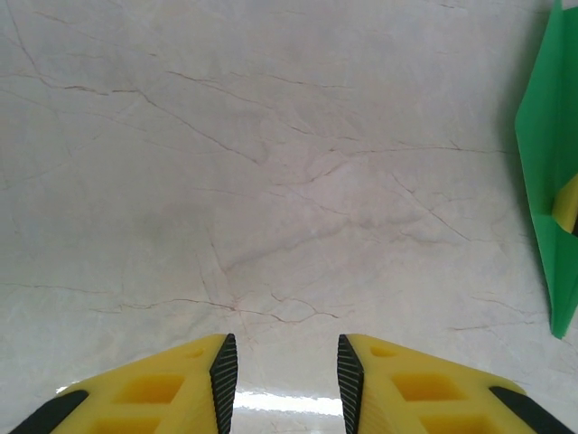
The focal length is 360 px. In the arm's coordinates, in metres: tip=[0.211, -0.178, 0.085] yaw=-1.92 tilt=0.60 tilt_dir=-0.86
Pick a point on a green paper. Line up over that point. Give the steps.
Green paper: pixel (546, 119)
Where the gripper would land: (235, 305)
Offset right in the picture ≈ 0.180 m
Offset up in the picture ≈ 0.099 m
Picture right, in the arm's axes = (cos(yaw), sin(yaw)) = (cos(-1.92), sin(-1.92)) = (-0.342, -0.940)
Picture up, in the arm's axes = (-sin(yaw), cos(yaw)) = (0.940, -0.342)
Move = offset right × picture right + offset up × picture up = 0.180 × (-0.342, -0.940) + 0.099 × (0.940, -0.342) = (0.032, -0.203) m
Target = tip + move = (0.211, -0.178) + (0.032, -0.203) = (0.243, -0.381) m
Distance to move = √(0.032² + (-0.203)²) = 0.206 m
Already lined up (within 0.02 m)? 0.206 ≥ 0.02, so no
